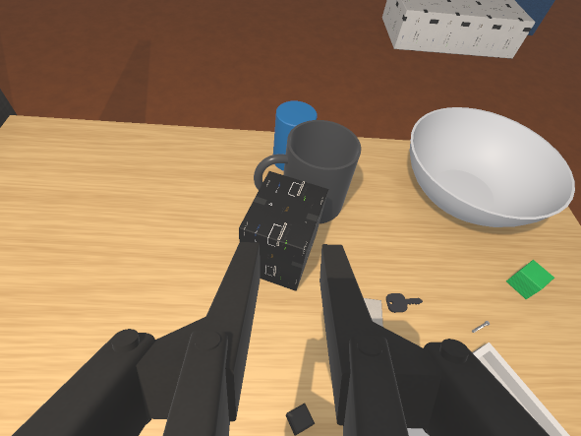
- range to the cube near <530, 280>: 0.376 m
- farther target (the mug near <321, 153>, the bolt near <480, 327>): the mug
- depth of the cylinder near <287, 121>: 0.416 m
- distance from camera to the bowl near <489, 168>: 0.502 m
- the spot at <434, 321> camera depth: 0.363 m
